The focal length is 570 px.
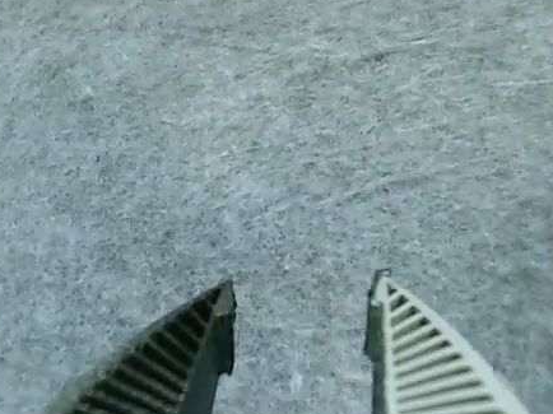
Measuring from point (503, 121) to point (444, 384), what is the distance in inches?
4.44

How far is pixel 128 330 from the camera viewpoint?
0.187 meters

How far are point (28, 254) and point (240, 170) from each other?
0.083 m

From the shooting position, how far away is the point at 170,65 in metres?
0.224

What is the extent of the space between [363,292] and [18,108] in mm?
160

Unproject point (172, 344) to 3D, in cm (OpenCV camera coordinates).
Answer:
(-1.9, 2.6, 10.7)

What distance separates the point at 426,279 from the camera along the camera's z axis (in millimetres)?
170

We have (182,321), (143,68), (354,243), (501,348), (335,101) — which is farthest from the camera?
(143,68)

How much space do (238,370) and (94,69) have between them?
136 millimetres

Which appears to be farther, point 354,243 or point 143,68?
point 143,68

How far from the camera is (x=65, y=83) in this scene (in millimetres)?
235

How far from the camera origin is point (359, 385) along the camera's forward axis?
16.3 centimetres

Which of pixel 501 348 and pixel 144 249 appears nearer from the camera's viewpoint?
pixel 501 348

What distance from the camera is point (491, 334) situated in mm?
160

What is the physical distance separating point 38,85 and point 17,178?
0.043 m

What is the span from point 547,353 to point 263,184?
0.098 metres

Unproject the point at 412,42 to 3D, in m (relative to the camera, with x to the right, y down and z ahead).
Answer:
(0.047, -0.057, 0.200)

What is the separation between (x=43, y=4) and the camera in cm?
25.5

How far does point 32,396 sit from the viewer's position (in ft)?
0.605

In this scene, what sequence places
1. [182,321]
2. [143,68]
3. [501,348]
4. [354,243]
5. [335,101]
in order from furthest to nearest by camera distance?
[143,68] > [335,101] > [354,243] > [501,348] > [182,321]

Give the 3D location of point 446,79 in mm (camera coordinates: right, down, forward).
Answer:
(56, -42, 192)

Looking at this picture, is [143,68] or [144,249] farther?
[143,68]

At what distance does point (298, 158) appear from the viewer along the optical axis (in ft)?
0.639
